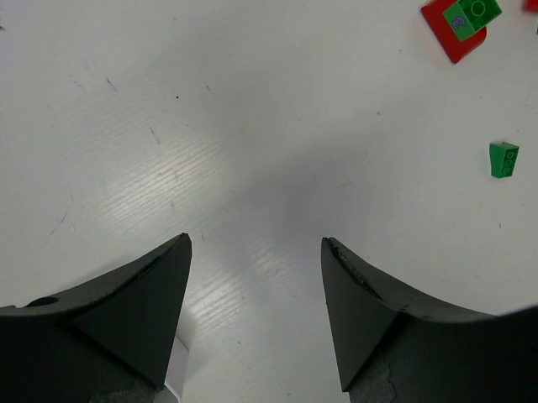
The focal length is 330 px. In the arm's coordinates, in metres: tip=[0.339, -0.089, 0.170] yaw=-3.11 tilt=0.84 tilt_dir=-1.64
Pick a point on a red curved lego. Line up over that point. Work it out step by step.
Red curved lego: at (456, 49)
Spot straight below the gripper: (244, 214)
Gap right in the picture ≈ 0.200 m
Gap up in the picture ≈ 0.159 m
Picture right, in the arm's axes = (cos(yaw), sin(yaw)) = (cos(-3.11), sin(-3.11)) = (-1.000, -0.032)
Picture up, in the arm's axes = (-sin(yaw), cos(yaw)) = (0.032, -1.000)
Move = gap right × picture right + gap up × picture up = 0.200 × (-1.000, -0.032) + 0.159 × (0.032, -1.000) = (-0.195, -0.165) m
New position = tip + move = (0.339, -0.089) + (-0.195, -0.165) = (0.144, -0.254) m
Length of the move = √((-0.195)² + (-0.165)²) = 0.255 m
Lined up before the move (within 0.02 m)? 0.255 ≥ 0.02, so no
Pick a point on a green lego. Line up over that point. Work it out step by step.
Green lego: at (503, 153)
Spot straight below the gripper: (244, 214)
Gap right in the picture ≈ 0.253 m
Gap up in the picture ≈ 0.062 m
Picture right, in the arm's axes = (cos(yaw), sin(yaw)) = (cos(-3.11), sin(-3.11)) = (-1.000, -0.032)
Picture up, in the arm's axes = (-sin(yaw), cos(yaw)) = (0.032, -1.000)
Move = gap right × picture right + gap up × picture up = 0.253 × (-1.000, -0.032) + 0.062 × (0.032, -1.000) = (-0.251, -0.070) m
New position = tip + move = (0.339, -0.089) + (-0.251, -0.070) = (0.088, -0.159) m
Length of the move = √((-0.251)² + (-0.070)²) = 0.261 m
Lined up before the move (within 0.02 m)? 0.261 ≥ 0.02, so no
